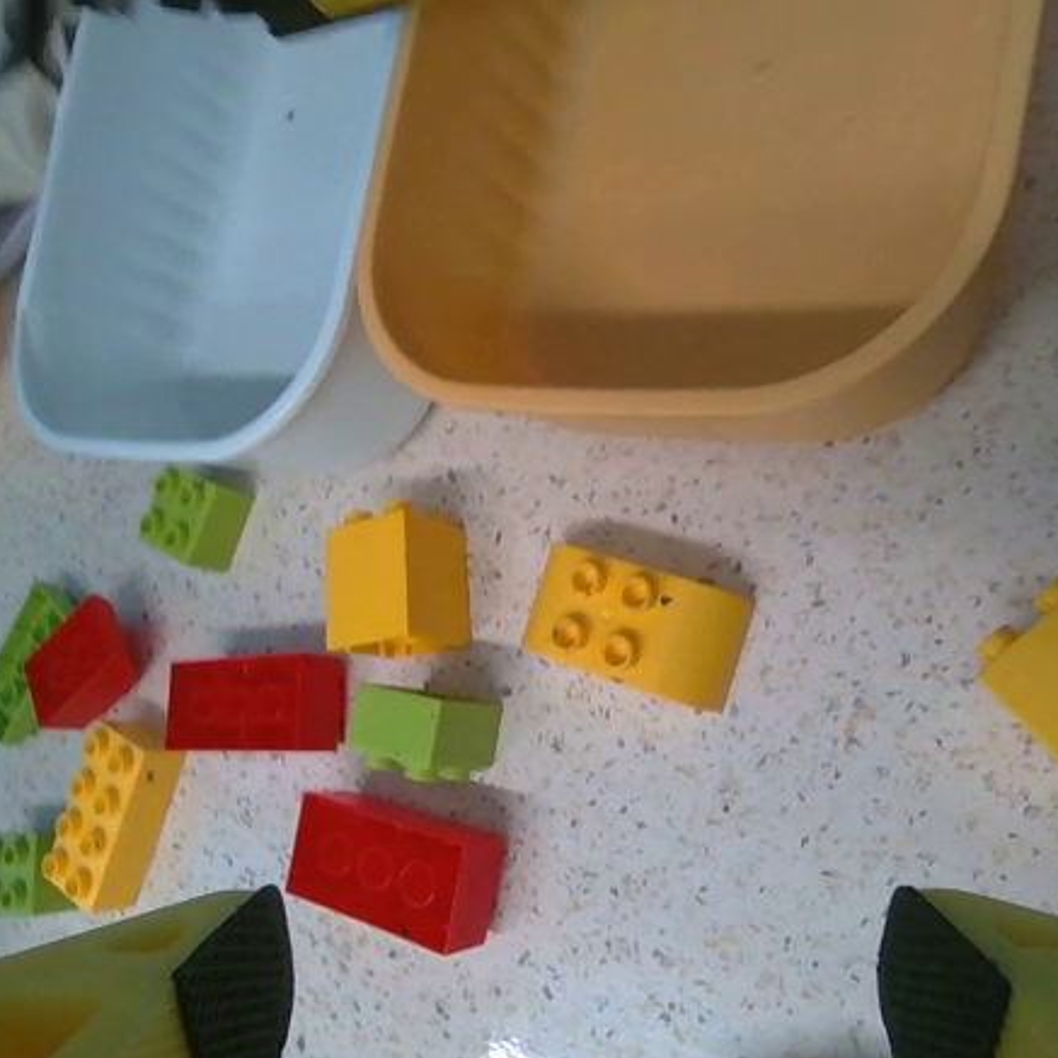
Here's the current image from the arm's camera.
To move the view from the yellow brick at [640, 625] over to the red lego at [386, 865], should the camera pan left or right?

Left.

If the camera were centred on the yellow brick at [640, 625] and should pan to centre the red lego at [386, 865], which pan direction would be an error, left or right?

Right.

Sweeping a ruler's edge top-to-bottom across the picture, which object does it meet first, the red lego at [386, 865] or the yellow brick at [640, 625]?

The yellow brick.

